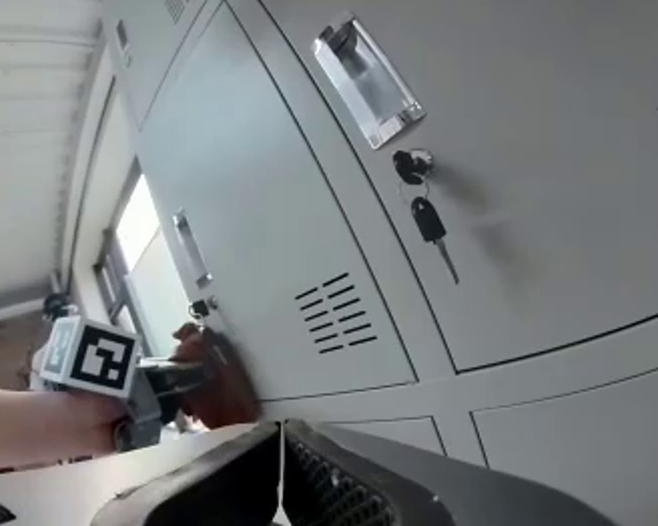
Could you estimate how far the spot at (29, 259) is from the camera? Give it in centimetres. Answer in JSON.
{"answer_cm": 240.6}

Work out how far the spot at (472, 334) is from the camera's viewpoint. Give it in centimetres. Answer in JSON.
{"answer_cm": 19.7}

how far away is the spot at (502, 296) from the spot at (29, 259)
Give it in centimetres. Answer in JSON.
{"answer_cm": 408.8}

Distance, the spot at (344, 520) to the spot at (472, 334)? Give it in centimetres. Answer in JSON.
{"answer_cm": 15.9}

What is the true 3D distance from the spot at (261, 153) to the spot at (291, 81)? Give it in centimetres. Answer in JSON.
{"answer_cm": 7.1}

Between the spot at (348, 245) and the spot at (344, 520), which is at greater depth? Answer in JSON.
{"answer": "spot at (348, 245)"}

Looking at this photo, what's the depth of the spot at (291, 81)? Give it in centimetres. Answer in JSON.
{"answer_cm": 23.7}

